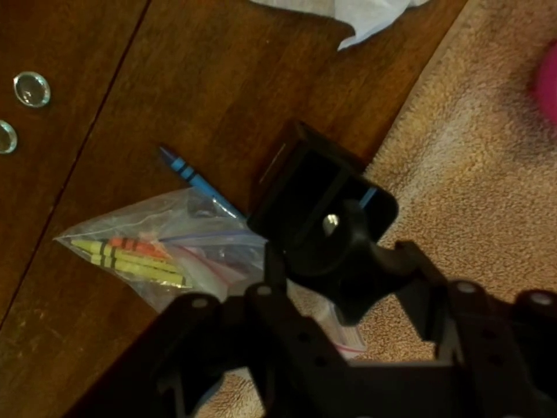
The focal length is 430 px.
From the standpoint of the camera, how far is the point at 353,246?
0.153 m

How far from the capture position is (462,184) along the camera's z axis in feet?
0.819

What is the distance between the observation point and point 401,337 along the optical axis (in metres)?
0.288

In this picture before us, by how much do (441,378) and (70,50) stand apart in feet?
0.748

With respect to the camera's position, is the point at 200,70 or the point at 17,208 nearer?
the point at 200,70

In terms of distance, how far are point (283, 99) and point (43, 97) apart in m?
0.130

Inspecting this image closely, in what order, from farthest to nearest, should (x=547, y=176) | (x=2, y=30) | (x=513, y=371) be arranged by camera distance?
1. (x=547, y=176)
2. (x=2, y=30)
3. (x=513, y=371)

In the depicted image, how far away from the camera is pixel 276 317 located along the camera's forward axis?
0.106 metres

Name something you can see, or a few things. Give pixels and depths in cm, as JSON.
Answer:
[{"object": "knob", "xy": [354, 278], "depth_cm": 15.5}, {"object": "towel", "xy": [499, 220], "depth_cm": 25.9}, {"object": "pink cup", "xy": [550, 86], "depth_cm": 20.6}, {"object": "crayon bag", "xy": [209, 263], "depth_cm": 25.7}, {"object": "wood table", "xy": [215, 104], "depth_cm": 23.4}]

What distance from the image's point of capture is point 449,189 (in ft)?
0.823

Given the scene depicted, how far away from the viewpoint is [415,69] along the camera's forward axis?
0.231 metres

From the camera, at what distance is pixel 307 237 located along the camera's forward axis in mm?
181

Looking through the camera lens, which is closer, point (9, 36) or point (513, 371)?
point (513, 371)

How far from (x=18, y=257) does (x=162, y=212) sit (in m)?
0.100

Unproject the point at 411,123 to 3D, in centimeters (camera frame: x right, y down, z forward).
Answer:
(7.2, -4.7, 23.5)

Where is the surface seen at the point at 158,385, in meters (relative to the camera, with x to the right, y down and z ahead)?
(-0.025, 0.037, 0.088)

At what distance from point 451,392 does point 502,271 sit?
0.210 metres

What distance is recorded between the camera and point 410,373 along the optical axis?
9.4 centimetres
